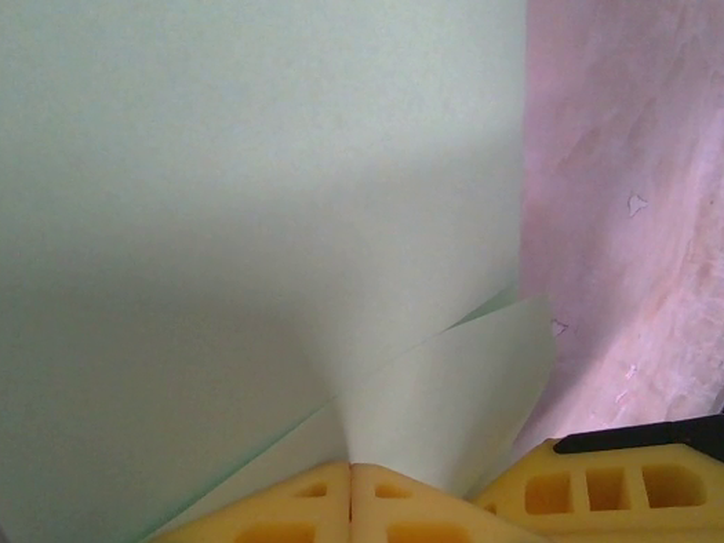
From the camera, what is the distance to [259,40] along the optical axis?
0.064 m

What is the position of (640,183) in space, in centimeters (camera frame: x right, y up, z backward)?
(8.4, 2.6, -16.7)

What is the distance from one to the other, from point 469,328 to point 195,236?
6.6cm

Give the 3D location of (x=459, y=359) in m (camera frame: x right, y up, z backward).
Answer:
(0.020, -0.018, -0.111)

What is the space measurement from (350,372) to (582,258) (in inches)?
3.44

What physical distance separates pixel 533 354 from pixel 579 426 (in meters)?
0.061

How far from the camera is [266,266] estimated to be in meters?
0.072

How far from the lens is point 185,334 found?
6.5 cm

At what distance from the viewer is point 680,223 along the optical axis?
20.9cm

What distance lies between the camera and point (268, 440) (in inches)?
3.10

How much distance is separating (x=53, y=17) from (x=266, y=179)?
0.092 feet

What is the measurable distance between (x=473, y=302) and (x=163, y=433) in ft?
0.220

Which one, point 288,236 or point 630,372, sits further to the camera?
point 630,372

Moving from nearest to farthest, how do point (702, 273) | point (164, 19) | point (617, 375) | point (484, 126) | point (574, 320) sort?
point (164, 19)
point (484, 126)
point (574, 320)
point (617, 375)
point (702, 273)

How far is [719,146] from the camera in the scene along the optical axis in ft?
0.729

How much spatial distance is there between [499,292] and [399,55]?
5.7 cm

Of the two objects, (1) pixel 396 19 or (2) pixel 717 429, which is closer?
(1) pixel 396 19

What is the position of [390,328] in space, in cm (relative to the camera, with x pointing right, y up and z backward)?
(0.5, -1.0, -9.3)

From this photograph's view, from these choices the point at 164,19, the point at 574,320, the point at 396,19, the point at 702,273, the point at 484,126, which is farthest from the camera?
the point at 702,273

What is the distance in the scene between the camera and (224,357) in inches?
2.75

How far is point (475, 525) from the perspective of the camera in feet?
0.226

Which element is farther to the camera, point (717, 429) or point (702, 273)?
point (702, 273)

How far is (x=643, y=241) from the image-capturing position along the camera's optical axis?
7.13 inches
